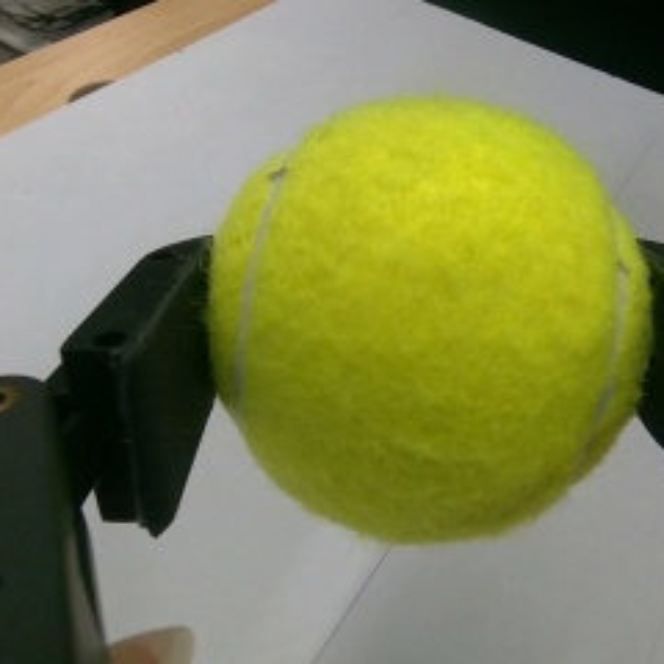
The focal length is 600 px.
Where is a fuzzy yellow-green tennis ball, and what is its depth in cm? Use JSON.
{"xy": [430, 322], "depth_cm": 5.9}
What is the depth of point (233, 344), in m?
0.070
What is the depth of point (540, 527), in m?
0.225
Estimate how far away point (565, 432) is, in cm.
6.6
